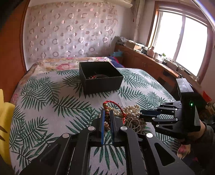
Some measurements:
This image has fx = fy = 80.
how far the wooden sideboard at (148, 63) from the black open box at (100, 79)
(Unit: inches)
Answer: around 56.4 inches
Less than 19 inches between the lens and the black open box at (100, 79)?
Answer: yes
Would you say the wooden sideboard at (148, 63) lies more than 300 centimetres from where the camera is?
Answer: no
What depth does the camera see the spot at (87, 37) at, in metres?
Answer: around 1.655 metres
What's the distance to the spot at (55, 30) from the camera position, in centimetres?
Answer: around 117.7 centimetres
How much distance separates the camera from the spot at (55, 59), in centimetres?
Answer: around 108.7 centimetres
